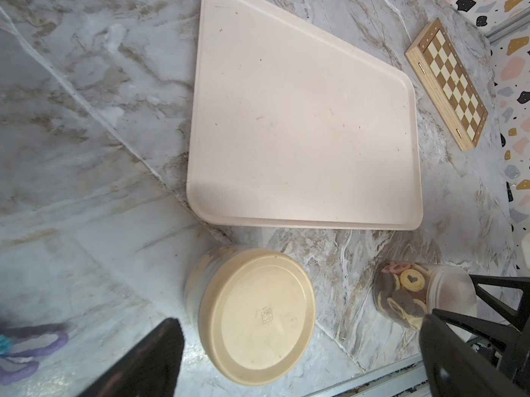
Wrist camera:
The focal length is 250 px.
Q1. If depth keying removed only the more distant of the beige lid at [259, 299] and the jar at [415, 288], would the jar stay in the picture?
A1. No.

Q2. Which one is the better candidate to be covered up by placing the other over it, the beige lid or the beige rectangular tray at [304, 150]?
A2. The beige lid.

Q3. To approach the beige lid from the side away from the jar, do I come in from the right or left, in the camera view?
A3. Left.

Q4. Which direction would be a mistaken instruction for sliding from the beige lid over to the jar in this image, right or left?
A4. Left.

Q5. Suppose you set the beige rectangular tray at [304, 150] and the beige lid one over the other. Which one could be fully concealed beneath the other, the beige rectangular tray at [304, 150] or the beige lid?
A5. The beige lid.

